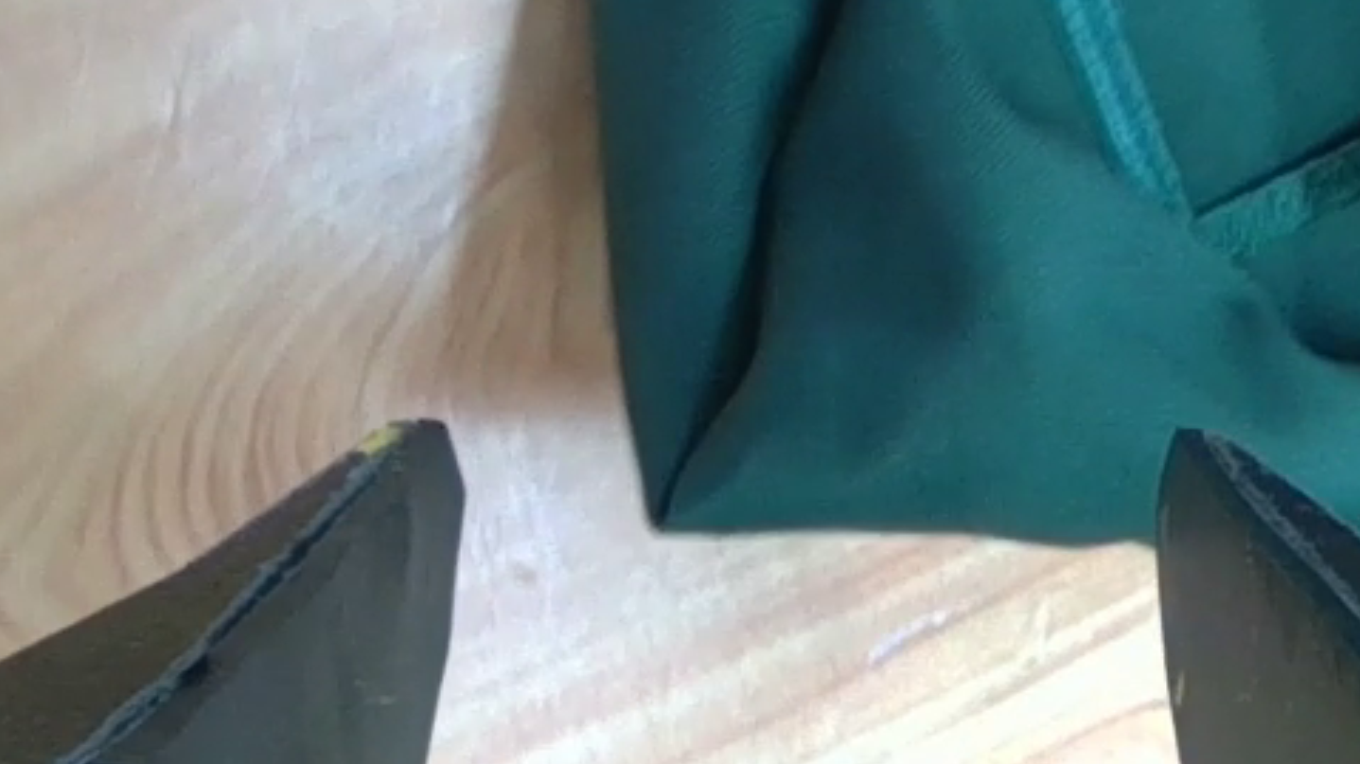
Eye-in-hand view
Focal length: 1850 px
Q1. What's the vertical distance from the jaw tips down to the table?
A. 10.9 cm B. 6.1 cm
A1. B

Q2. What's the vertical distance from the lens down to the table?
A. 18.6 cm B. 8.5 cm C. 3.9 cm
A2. A

